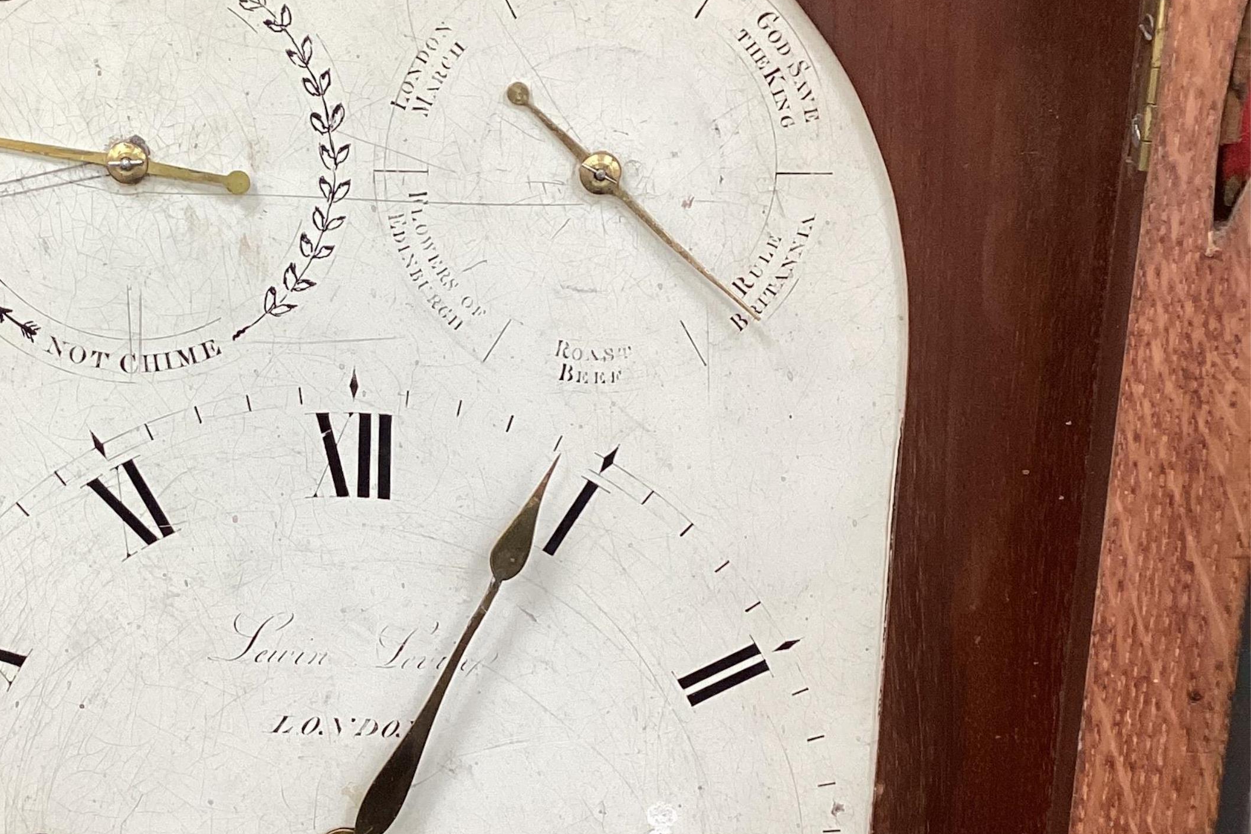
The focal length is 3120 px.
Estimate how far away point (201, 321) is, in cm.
59.9
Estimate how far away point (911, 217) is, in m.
0.58
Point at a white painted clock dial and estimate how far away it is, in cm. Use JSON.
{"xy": [319, 564], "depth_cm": 60.9}
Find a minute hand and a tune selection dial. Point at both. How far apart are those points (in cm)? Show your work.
Minute hand: at (421, 726), depth ~ 60.7 cm
Tune selection dial: at (604, 158), depth ~ 58.4 cm
Difference in the image plane ~ 11.3 cm
Depth difference = 60.7 - 58.4 = 2.3 cm
Straight-line distance = sqrt(difference in the image plane**2 + depth difference**2) = sqrt(11.3**2 + 2.3**2) = 11.5 cm
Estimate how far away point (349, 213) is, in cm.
59.3
